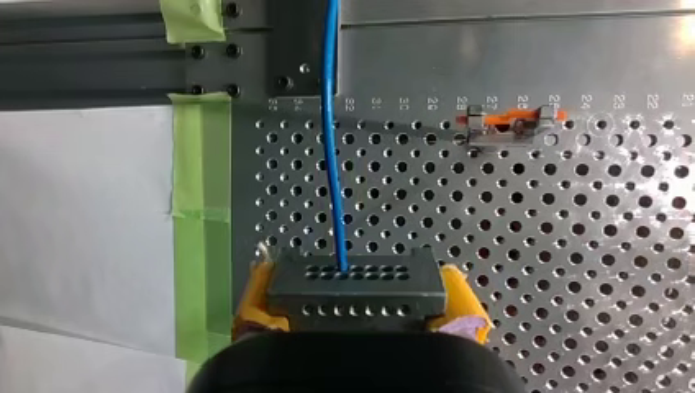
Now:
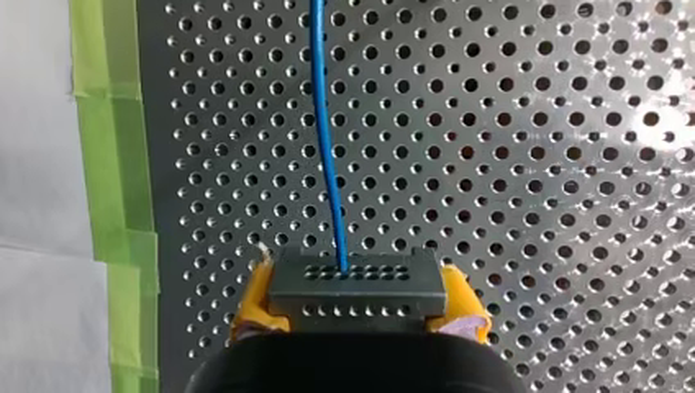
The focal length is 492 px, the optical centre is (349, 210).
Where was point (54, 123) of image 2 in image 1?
[152, 237]
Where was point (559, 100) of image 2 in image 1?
[595, 242]
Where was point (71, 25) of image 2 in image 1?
[174, 158]
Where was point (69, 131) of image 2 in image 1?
[164, 245]
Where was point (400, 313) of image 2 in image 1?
moved
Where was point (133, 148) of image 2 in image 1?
[219, 262]
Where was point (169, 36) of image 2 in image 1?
[257, 173]
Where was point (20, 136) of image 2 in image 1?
[120, 246]
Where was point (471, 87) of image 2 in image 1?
[516, 226]
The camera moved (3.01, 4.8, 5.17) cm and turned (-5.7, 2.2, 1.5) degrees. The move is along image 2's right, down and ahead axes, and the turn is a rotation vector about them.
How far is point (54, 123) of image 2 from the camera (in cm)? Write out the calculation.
Same point in image 1: (152, 237)
Lens distortion: small
With the camera's turn undone = (152, 237) rotated by (5.7, -2.2, -1.5) degrees = (130, 194)
Shift in x = 130 − 54 = 76 px
Pixels from centre = 130 − 349 = -219 px
Depth = (focal length × move right − pixels from centre × move ahead) ÷ shift = (492 × 3.01 − (-219) × 5.17) ÷ 76 = (1480.92 − (-1132.23)) ÷ 76 = 2613.15 ÷ 76 = 34.4 cm
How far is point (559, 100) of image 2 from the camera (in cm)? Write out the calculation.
Same point in image 1: (595, 242)
Lens distortion: small
With the camera's turn undone = (595, 242) rotated by (5.7, -2.2, -1.5) degrees = (572, 187)
Shift in y = 187 − 100 = 87 px
Pixels from centre = 187 − 210 = -23 px
Depth = (focal length × move down − pixels from centre × move ahead) ÷ shift = (492 × 4.8 − (-23) × 5.17) ÷ 87 = (2361.6 − (-118.91)) ÷ 87 = 2480.51 ÷ 87 = 28.5 cm
